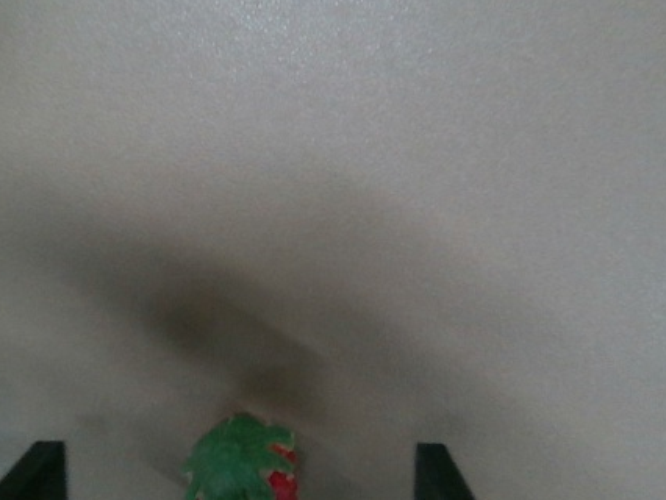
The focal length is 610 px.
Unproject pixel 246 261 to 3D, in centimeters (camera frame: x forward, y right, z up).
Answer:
(16.5, -2.4, -0.3)

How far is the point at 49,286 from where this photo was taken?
16.1cm

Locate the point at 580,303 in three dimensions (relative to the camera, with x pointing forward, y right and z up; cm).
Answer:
(17.8, 6.9, -1.5)

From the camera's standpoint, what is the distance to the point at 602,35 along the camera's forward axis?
0.162 meters

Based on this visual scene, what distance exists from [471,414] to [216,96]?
0.380 ft

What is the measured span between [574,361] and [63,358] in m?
0.146

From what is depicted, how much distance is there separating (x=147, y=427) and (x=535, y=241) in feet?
0.399

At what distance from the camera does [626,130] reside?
0.168 meters

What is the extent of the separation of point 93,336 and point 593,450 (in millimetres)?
150

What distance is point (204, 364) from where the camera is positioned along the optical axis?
0.558 ft

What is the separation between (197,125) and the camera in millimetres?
156

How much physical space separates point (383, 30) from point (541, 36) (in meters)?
0.041

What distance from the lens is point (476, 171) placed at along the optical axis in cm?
16.7

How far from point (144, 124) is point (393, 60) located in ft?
0.221

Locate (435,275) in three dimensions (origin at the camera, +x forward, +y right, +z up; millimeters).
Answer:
(172, 28, -7)

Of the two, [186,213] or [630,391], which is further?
[630,391]

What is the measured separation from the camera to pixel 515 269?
6.83 inches

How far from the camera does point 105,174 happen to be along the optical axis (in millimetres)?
156

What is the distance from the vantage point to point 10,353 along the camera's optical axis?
164 millimetres

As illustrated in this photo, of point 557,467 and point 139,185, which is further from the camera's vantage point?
point 557,467
